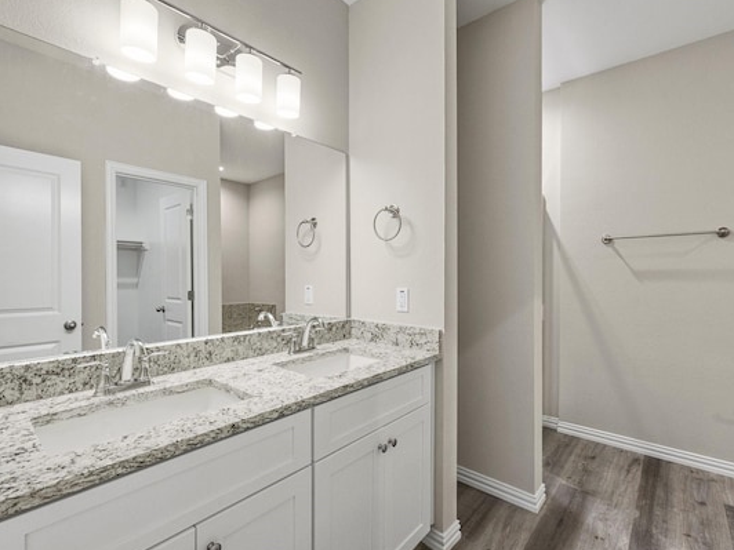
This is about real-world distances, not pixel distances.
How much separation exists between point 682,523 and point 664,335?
109 cm

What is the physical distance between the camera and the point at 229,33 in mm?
1548

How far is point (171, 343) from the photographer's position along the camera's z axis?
1380 millimetres

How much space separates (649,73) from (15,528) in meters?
3.50

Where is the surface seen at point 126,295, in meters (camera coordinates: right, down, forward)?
(-0.80, 0.07, 1.30)

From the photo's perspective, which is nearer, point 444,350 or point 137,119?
point 137,119

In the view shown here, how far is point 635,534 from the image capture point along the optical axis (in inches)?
69.3

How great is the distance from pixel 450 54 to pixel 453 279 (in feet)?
3.27

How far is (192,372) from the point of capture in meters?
1.38

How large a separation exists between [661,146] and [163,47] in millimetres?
2805

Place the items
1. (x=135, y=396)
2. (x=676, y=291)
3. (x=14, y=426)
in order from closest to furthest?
(x=14, y=426), (x=135, y=396), (x=676, y=291)

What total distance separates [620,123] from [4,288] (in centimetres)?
328

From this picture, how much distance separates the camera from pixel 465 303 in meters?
2.26

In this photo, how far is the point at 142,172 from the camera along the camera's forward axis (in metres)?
1.35

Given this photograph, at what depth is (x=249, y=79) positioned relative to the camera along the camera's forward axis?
1543mm

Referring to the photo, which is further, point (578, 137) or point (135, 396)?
point (578, 137)

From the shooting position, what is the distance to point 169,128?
4.68 feet

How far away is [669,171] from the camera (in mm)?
2423

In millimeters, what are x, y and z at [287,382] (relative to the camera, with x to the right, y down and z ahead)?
(-257, 350, 1265)

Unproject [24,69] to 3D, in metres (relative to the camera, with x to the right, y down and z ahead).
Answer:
(-0.96, -0.58, 1.11)

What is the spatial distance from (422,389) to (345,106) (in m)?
1.47

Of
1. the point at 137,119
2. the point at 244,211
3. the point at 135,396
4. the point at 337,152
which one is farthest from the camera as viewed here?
the point at 337,152

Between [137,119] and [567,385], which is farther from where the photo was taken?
[567,385]
